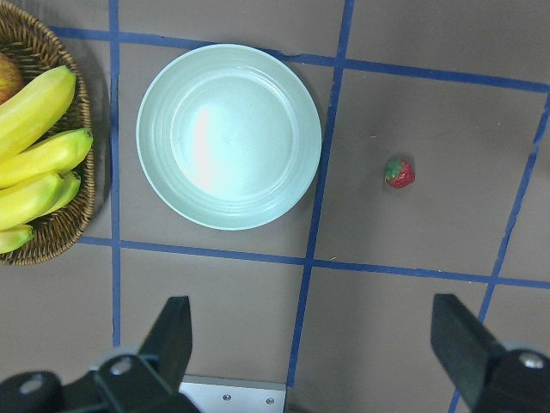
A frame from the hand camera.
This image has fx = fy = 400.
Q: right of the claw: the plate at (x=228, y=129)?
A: no
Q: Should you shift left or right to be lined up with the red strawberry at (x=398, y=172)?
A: Right for the red strawberry at (x=398, y=172).
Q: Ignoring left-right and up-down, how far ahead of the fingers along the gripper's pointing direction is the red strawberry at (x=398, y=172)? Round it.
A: Estimated 29 cm.
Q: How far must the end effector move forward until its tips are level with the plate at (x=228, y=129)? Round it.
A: 30 cm from the fingertips.
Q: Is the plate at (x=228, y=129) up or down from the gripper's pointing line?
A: You'd move up.
